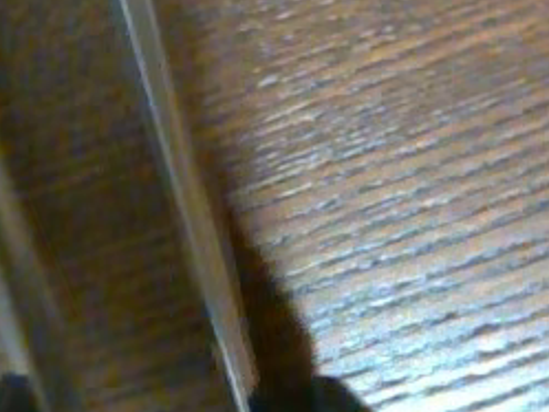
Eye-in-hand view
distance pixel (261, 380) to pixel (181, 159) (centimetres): 3.2
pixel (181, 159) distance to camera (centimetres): 9.6
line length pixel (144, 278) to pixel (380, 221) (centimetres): 3.3
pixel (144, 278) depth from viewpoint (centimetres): 9.7
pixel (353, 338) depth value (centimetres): 10.2
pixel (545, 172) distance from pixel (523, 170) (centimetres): 0.3
